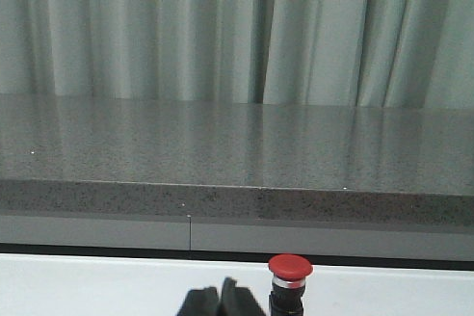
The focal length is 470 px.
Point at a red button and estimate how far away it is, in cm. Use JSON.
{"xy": [290, 267], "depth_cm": 41.0}
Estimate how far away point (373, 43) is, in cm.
105.9
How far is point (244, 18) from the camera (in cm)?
104.1
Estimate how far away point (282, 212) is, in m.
0.549
